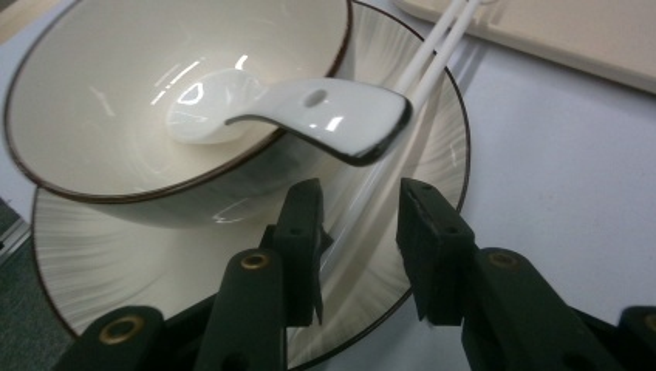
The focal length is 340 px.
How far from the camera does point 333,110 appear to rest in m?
0.068

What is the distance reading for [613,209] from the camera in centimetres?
13.3

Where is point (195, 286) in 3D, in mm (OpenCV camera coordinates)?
(-55, 43, 139)

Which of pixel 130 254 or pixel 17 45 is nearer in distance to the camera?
pixel 130 254

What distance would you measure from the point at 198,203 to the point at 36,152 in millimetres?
59

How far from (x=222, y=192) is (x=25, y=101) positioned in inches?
3.25

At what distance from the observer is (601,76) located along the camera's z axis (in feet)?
0.521

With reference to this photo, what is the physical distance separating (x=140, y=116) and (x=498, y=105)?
0.166 meters

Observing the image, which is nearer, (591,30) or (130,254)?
(130,254)

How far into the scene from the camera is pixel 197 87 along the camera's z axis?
15.2 cm

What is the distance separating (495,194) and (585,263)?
0.133 feet

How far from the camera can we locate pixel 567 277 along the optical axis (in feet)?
0.410

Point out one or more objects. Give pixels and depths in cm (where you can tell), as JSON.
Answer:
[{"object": "plate", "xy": [116, 262], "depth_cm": 14.4}, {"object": "white chopsticks", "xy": [433, 47]}, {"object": "bowl", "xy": [93, 99], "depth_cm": 12.9}]

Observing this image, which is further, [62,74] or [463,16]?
[463,16]

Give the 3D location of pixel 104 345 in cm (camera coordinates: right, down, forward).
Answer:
(-3.5, 2.5, 5.2)

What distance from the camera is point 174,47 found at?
0.480 ft

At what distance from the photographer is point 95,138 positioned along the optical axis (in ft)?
0.409

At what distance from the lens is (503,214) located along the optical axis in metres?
0.139
